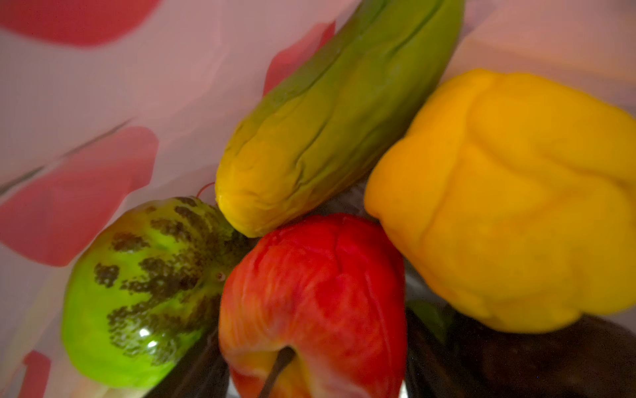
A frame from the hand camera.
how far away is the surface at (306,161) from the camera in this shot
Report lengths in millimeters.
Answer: 81 mm
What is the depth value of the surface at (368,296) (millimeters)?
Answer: 61 mm
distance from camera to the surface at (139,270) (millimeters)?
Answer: 80 mm
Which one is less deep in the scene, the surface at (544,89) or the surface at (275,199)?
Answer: the surface at (544,89)
